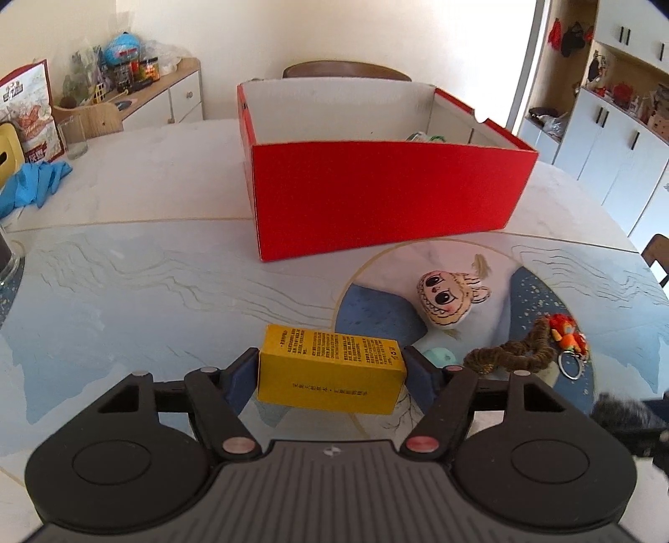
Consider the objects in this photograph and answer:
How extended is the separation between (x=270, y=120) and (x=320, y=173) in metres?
0.207

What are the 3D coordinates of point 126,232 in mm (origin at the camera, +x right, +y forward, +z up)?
(-220, 282, 49)

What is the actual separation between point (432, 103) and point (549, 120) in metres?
2.686

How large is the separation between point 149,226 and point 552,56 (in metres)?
3.371

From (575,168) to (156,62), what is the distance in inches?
107.24

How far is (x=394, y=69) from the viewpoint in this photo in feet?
3.186

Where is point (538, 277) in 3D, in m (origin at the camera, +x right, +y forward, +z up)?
(0.222, 0.281, 0.001)

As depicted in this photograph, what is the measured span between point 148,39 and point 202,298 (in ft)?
3.980

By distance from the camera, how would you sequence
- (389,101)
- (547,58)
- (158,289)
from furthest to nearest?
1. (547,58)
2. (389,101)
3. (158,289)

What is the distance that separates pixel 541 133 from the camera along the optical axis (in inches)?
83.42

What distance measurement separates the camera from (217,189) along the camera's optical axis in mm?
340

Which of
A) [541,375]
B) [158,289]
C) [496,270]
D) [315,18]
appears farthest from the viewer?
[315,18]

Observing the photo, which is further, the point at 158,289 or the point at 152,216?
the point at 152,216

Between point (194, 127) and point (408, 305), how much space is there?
484mm

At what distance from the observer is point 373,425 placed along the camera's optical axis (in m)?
0.178

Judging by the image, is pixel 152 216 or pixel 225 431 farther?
pixel 152 216

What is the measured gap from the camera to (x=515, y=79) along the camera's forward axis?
3.137 feet

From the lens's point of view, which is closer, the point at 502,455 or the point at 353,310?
the point at 502,455

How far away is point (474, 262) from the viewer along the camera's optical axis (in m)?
0.287

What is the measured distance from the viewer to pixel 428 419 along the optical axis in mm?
70

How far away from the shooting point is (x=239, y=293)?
24.2 centimetres

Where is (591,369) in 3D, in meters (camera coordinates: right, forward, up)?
(0.242, 0.204, -0.085)

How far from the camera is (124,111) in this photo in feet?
1.697
